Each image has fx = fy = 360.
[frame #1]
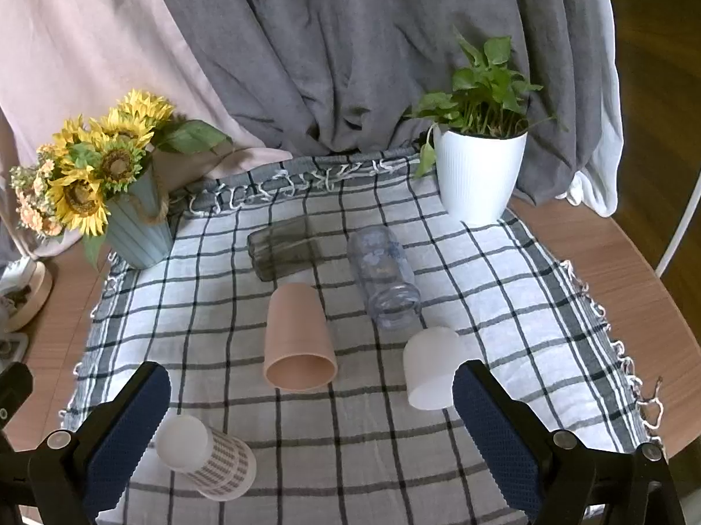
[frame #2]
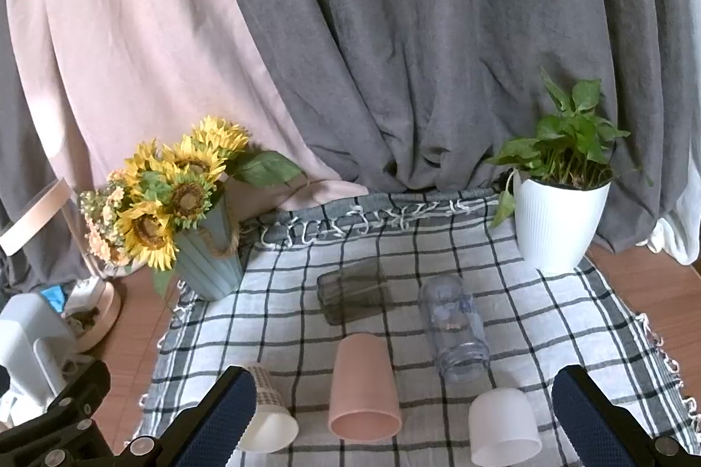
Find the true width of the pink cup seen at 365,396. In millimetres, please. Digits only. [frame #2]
68
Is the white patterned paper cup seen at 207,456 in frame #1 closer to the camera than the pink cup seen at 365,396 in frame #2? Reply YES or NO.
YES
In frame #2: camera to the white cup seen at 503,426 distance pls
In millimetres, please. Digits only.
299
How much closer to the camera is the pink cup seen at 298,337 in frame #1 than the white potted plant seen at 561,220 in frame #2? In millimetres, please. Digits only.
95
